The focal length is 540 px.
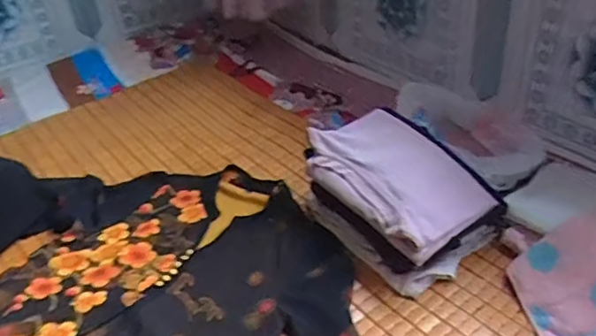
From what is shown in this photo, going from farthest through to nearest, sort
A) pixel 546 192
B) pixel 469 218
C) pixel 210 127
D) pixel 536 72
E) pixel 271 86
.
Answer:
1. pixel 271 86
2. pixel 210 127
3. pixel 536 72
4. pixel 546 192
5. pixel 469 218

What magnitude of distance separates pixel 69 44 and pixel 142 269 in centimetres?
94.3

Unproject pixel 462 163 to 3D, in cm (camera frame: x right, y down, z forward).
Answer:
(28.2, -0.8, 92.2)

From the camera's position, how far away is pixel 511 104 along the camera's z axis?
1061 millimetres

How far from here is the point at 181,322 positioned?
2.633 feet

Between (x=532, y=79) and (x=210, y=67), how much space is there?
2.833 feet

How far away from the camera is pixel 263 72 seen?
1479 millimetres

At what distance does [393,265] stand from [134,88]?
3.066 ft

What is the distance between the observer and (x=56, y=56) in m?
1.557

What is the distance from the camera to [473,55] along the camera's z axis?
112.9 cm

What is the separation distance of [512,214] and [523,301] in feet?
0.472

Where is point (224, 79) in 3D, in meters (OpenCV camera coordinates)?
(-0.204, -0.245, 1.487)

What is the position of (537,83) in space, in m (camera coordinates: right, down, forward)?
(0.445, -0.157, 1.002)

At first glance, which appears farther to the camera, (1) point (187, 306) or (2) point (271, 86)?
(2) point (271, 86)

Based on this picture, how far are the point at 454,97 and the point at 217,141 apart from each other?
52.7 centimetres

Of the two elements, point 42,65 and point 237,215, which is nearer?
point 237,215

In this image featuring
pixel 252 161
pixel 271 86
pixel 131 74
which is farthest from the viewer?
pixel 131 74

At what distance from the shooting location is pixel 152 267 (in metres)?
0.909

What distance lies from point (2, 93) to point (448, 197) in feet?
4.067

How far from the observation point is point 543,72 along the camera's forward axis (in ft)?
3.217

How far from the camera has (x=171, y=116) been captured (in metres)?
1.342

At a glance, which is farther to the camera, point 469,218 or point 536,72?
point 536,72

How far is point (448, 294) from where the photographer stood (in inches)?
31.95
